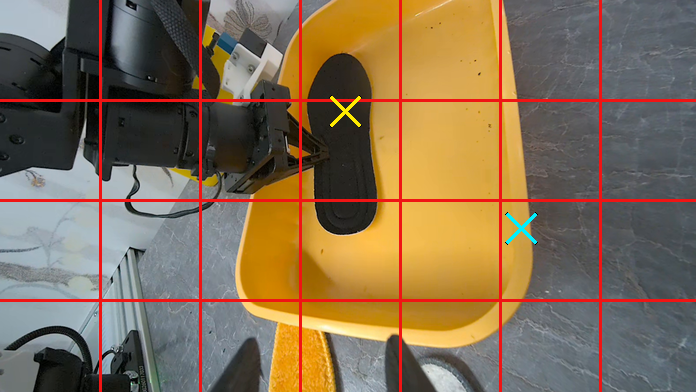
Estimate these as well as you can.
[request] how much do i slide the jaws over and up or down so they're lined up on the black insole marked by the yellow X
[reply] right by 3.1 cm, then up by 0.2 cm
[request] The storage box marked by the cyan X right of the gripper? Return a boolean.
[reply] true
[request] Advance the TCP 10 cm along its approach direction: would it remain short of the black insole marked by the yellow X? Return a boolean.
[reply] true
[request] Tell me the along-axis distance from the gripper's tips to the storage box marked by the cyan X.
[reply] approx. 7.1 cm
